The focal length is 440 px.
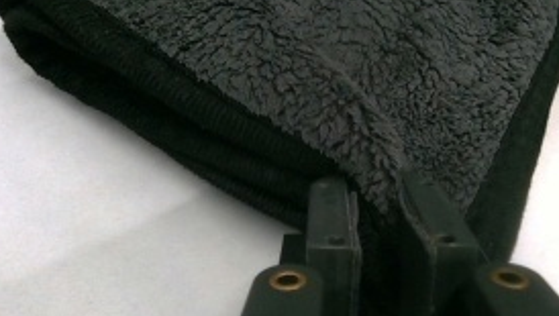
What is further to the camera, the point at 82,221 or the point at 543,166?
the point at 543,166

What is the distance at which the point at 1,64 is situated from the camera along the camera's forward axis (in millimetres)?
127

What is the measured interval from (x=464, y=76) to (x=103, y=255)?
0.347 feet

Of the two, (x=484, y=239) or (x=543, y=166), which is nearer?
(x=484, y=239)

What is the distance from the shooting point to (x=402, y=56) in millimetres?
119

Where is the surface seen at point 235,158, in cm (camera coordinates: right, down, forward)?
(-0.9, 0.0, 9.9)

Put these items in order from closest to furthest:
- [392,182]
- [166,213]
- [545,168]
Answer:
[392,182], [166,213], [545,168]

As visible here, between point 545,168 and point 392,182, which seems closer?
point 392,182

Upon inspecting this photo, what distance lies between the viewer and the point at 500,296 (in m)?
0.059

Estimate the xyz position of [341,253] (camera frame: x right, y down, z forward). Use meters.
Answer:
(0.010, 0.016, 0.071)

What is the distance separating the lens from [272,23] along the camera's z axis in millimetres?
108

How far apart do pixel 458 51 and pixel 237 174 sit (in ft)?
0.253

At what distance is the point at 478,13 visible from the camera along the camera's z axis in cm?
14.5

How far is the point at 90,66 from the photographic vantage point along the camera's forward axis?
107 millimetres

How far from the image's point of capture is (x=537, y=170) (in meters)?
0.146

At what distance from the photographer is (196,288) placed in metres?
0.108

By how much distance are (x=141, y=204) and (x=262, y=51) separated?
0.161 ft

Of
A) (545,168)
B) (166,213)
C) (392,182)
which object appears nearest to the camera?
(392,182)

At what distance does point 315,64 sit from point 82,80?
5.3cm

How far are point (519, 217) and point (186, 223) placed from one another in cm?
9.0

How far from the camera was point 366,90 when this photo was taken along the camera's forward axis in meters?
0.107

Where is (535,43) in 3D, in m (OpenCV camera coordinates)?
(0.087, -0.039, 0.145)

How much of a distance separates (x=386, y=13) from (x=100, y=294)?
106 mm
